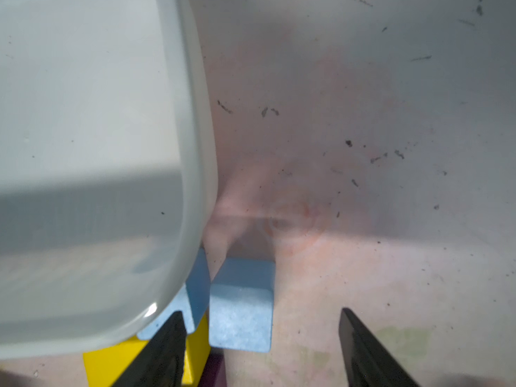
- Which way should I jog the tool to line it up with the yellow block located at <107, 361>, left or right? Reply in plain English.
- The lateral correction needed for the yellow block located at <107, 361> is to the left.
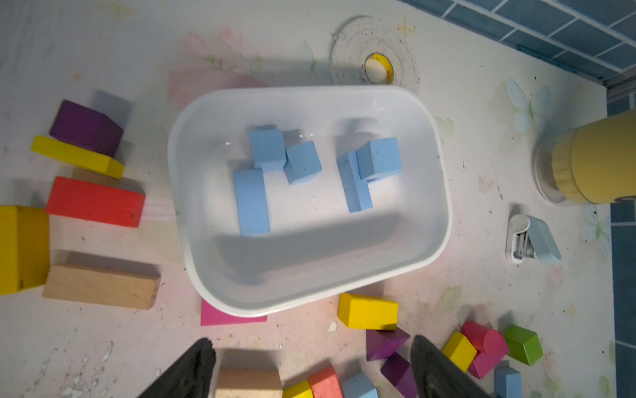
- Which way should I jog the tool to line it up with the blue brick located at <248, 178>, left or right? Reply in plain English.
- The lateral correction needed for the blue brick located at <248, 178> is to the left.
